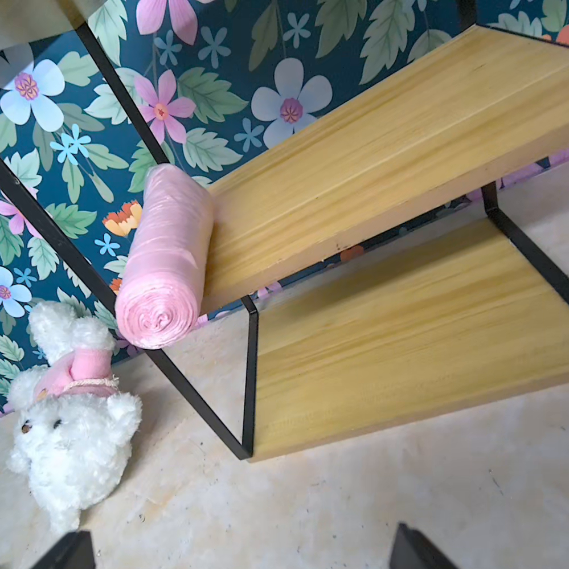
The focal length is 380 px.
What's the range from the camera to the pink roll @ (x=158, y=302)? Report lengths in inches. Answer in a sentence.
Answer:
The pink roll @ (x=158, y=302) sits 8.1 inches from the camera.
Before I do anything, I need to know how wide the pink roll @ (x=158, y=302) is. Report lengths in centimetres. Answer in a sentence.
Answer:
Measured across, the pink roll @ (x=158, y=302) comes to 4.4 centimetres.
